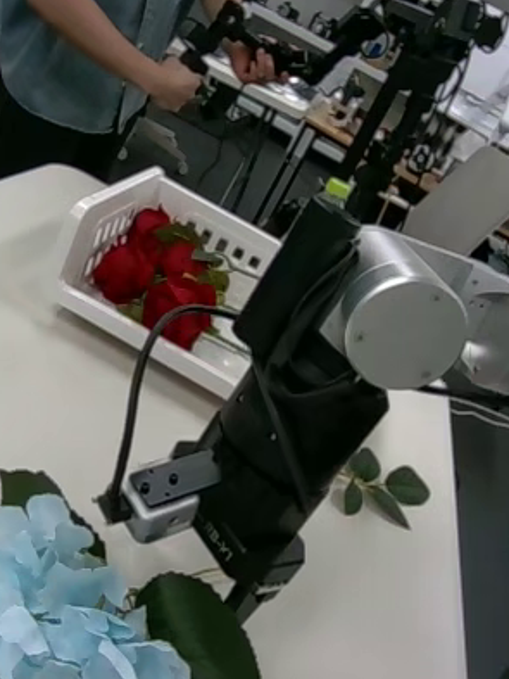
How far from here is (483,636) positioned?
5.884 feet

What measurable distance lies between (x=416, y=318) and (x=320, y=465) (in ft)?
0.357

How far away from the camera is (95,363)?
0.698 metres

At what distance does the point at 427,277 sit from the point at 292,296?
2.91 inches

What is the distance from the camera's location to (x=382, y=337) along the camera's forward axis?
360mm

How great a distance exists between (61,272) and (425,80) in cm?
65.9

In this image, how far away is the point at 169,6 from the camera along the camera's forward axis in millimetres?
1252

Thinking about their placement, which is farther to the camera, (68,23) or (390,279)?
(68,23)

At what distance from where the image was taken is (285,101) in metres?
2.763

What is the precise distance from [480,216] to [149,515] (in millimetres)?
1804

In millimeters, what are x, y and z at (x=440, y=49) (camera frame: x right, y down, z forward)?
(277, -435, 1047)

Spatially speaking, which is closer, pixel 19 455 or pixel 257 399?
pixel 257 399

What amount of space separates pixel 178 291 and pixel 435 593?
1.303 feet

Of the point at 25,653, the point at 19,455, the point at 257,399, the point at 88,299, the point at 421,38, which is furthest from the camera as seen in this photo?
the point at 421,38

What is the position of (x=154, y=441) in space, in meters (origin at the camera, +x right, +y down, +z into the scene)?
(-0.096, 0.097, 0.639)

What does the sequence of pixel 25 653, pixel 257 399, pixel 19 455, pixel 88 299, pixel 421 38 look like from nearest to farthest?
pixel 25 653, pixel 257 399, pixel 19 455, pixel 88 299, pixel 421 38

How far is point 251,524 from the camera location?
0.423 m

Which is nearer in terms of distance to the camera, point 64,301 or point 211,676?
point 211,676

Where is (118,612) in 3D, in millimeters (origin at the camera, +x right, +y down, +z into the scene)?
(-80, 161, 388)

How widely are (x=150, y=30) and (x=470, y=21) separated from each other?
1.852 feet

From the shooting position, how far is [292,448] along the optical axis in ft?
1.298

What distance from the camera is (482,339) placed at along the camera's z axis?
1.497 ft

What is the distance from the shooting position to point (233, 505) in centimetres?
42.4
